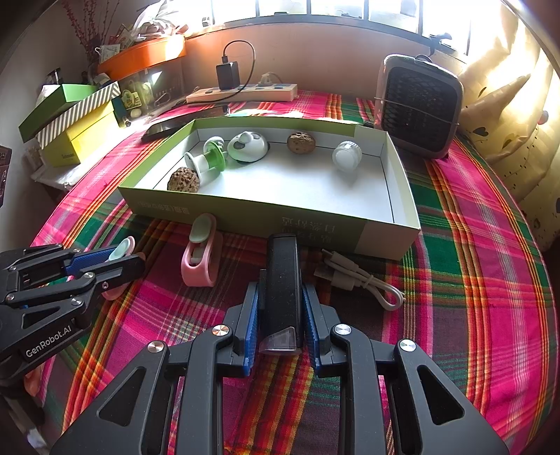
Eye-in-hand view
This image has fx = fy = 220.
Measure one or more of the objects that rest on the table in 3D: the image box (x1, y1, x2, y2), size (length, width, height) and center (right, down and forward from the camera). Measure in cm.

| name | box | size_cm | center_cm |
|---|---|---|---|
| white usb cable | [314, 249, 405, 311] | [6.4, 1.5, 1.5] | [5.2, 3.4, 12.1] |

